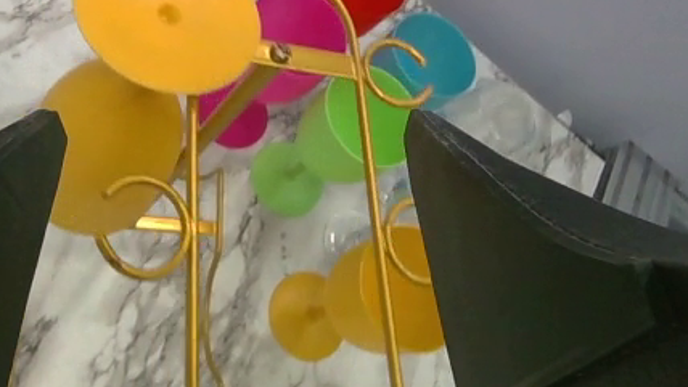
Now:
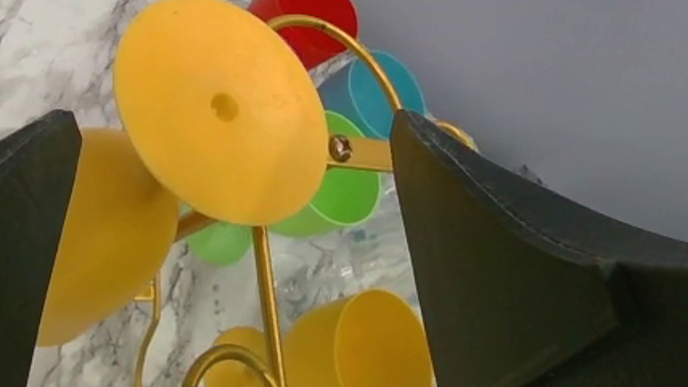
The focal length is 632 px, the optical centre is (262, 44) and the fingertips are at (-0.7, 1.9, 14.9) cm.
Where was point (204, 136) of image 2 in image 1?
[154, 38]
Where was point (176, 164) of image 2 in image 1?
[133, 61]
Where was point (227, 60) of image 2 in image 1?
out of view
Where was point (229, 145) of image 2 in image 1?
[176, 43]
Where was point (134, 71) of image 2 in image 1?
out of view
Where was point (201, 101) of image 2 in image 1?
[149, 11]
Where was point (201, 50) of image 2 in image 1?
out of view
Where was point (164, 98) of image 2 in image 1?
[113, 5]
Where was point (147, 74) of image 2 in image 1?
out of view
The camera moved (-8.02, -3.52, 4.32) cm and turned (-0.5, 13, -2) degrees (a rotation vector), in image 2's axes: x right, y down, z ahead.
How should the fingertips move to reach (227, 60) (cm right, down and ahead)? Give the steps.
Match in image 1: out of view, so can't triangulate
Depth by eye ≈ 19.6 cm
Right of the camera = (x - centre x) · depth / focal length = (227 - 262) · 19.6 / 632 = -1.1 cm
Down from the camera = (y - centre y) · depth / focal length = (60 - 44) · 19.6 / 632 = 0.5 cm
From the fingertips = (right, down, depth) - fingertips = (-1.1, 0.5, 19.6) - (-0.7, 1.9, 14.9) = (-0.4, -1.4, 4.7) cm
Is that point where the fingertips would close? no
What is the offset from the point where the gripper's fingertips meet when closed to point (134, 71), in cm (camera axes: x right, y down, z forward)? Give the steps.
Match in image 1: out of view, so can't triangulate
Depth by eye ≈ 17.3 cm
Right of the camera = (x - centre x) · depth / focal length = (134 - 262) · 17.3 / 632 = -3.5 cm
Down from the camera = (y - centre y) · depth / focal length = (71 - 44) · 17.3 / 632 = 0.7 cm
From the fingertips = (right, down, depth) - fingertips = (-3.5, 0.7, 17.3) - (-0.7, 1.9, 14.9) = (-2.8, -1.2, 2.4) cm
Is that point where the fingertips would close? no
